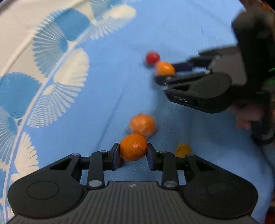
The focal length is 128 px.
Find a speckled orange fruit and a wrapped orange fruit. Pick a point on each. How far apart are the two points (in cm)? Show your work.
Speckled orange fruit: at (133, 147), depth ≈ 13.6 cm
Wrapped orange fruit: at (142, 125), depth ≈ 16.9 cm
Gap in the image plane ≈ 2.5 cm
Depth gap = 16.9 - 13.6 = 3.3 cm
Straight-line distance = √(gap in the image plane² + depth gap²) = √(2.5² + 3.3²) = 4.1 cm
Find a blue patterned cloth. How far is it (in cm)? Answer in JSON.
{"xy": [103, 96], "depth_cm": 23.8}
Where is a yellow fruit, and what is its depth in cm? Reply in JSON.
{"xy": [183, 150], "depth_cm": 16.4}
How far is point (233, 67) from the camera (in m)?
0.09
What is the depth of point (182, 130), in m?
0.18
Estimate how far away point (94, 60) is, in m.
0.28
